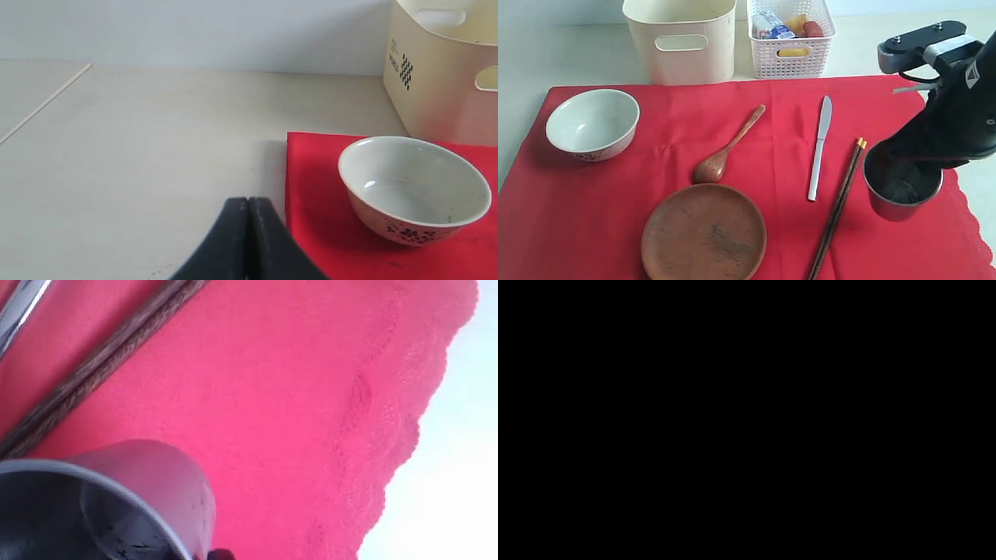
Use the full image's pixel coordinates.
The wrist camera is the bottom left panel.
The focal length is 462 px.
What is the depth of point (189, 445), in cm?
22.3
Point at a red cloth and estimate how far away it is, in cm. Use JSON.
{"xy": [320, 390], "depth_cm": 22.3}
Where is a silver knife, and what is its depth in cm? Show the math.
Pixel: (19, 309)
Edge pixels: (7, 301), (28, 315)
Span in the image = sqrt((28 - 7)**2 + (315 - 301)**2) = 25 px
Actual span ~ 1.1 cm
Depth = focal length * actual span / span in the image = 462 * 1.1 / 25 = 20.3 cm
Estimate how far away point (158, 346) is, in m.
0.22
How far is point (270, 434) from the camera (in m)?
0.23
